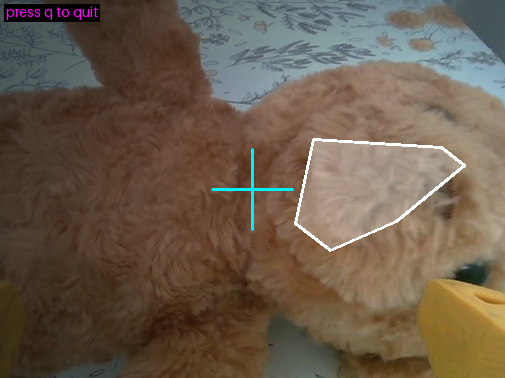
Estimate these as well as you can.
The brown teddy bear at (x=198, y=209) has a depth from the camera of twelve centimetres.
